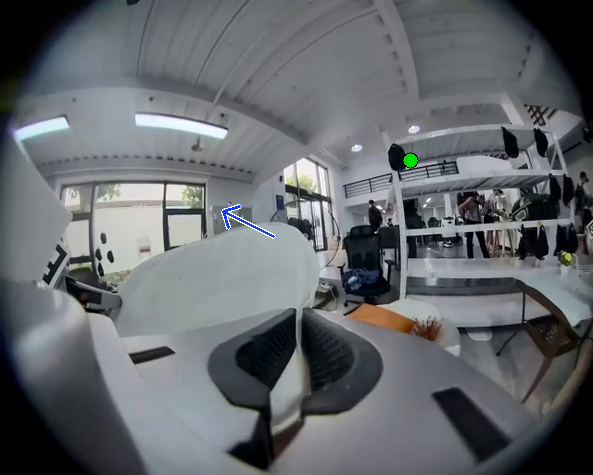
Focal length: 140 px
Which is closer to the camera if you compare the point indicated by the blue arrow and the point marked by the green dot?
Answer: the point marked by the green dot
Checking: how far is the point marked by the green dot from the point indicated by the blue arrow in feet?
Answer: 11.6 feet
